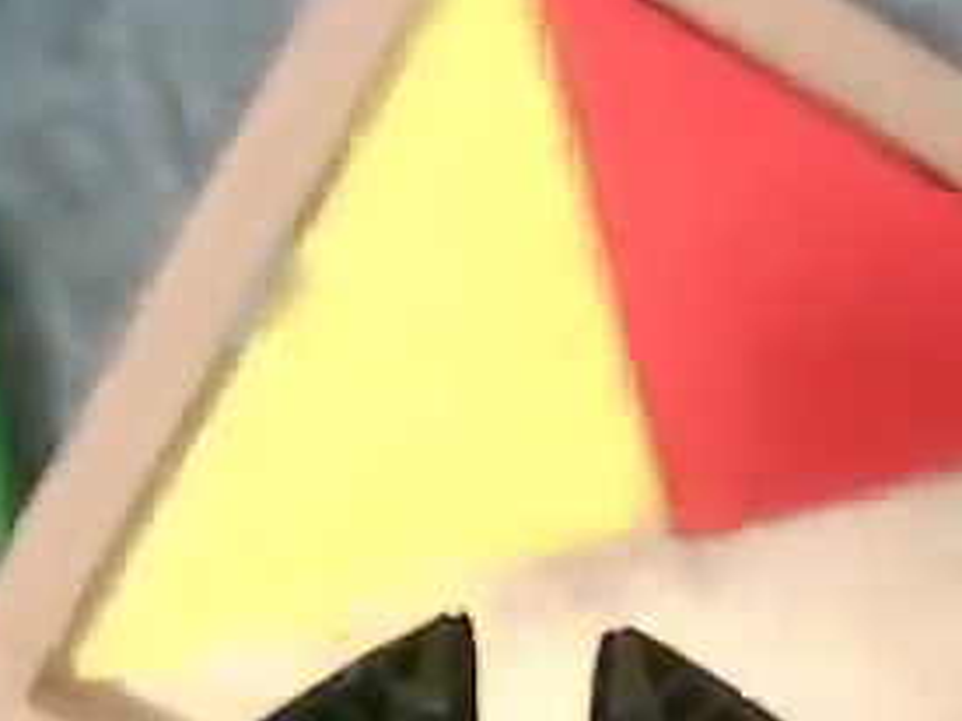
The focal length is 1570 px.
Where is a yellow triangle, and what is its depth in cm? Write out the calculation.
Location: (421, 432)
Edge pixels: (290, 291), (659, 491)
Size in the image = sqrt((659 - 290)^2 + (491 - 291)^2) = 420 px
Actual size ≈ 4.6 cm
Depth = focal length * actual size / size in the image = 1570 * 4.6 / 420 = 17.2 cm
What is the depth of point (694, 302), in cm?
16.9
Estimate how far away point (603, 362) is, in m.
0.17
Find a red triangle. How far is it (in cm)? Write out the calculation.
Location: (841, 327)
Edge pixels: (675, 517), (895, 155)
Size in the image = sqrt((895 - 675)^2 + (517 - 155)^2) = 424 px
Actual size ≈ 4.6 cm
Depth = focal length * actual size / size in the image = 1570 * 4.6 / 424 = 17.0 cm
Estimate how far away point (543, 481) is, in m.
0.17
